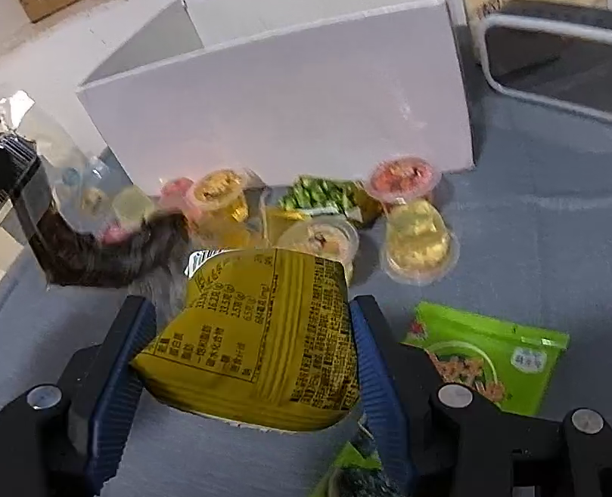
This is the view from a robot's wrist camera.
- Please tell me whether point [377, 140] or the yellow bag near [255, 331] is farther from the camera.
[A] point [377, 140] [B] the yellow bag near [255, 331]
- A
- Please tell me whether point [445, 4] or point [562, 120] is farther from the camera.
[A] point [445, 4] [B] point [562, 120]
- B
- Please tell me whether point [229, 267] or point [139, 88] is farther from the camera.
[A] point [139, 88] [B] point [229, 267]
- A
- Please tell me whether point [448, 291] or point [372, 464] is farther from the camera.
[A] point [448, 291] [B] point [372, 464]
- A
